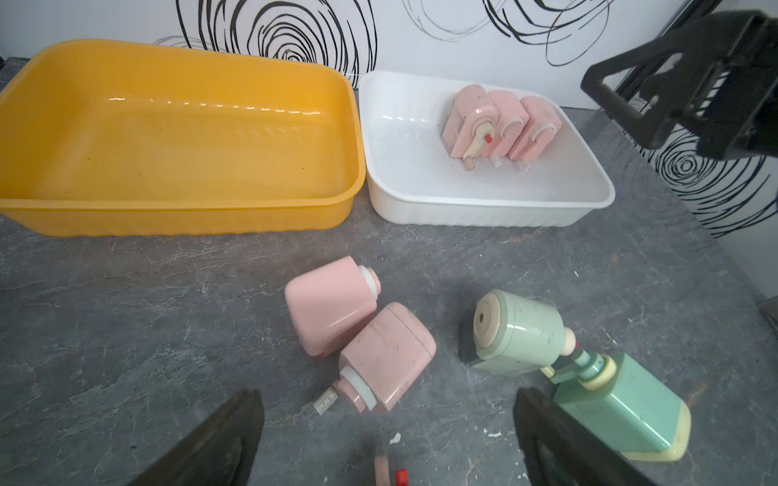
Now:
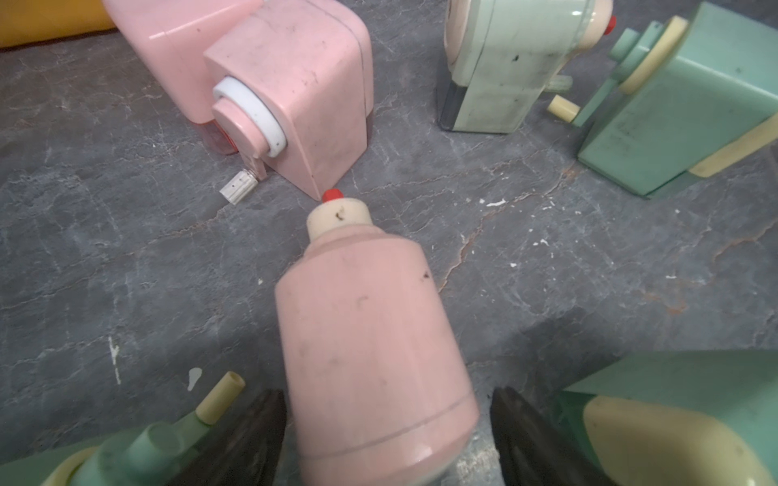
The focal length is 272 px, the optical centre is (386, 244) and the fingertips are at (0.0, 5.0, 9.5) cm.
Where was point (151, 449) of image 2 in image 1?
out of view
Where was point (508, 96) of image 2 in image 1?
[511, 368]
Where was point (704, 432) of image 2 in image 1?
out of view
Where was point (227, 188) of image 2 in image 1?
[319, 404]
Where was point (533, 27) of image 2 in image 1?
[531, 355]
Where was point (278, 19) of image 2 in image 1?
[389, 339]
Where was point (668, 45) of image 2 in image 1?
[607, 379]
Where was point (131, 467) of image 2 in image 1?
out of view
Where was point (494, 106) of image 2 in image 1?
[501, 368]
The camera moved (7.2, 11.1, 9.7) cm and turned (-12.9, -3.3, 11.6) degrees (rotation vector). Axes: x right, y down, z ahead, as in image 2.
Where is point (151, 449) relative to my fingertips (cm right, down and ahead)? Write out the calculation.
Match in image 1: out of view, so can't triangulate
Estimated depth ≈ 8.2 cm
Right of the camera ≈ -7.2 cm
Down from the camera ≈ 5.8 cm
From the fingertips = (right, down, depth) - fingertips = (-7.2, 5.8, 8.2) - (0.0, 5.0, 9.5) = (-7.2, 0.8, -1.3) cm
Between the fingers? no
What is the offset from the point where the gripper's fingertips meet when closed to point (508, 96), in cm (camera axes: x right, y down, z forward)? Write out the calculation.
Match in image 1: (511, 368)
Lens distortion: small, but non-square pixels can throw off triangulation
Estimated depth ≈ 17.1 cm
Right of the camera ≈ 7.7 cm
Down from the camera ≈ -8.8 cm
From the fingertips = (right, down, depth) - fingertips = (7.7, -8.8, 17.1) - (0.0, 5.0, 9.5) = (7.7, -13.8, 7.6) cm
Between the fingers? no
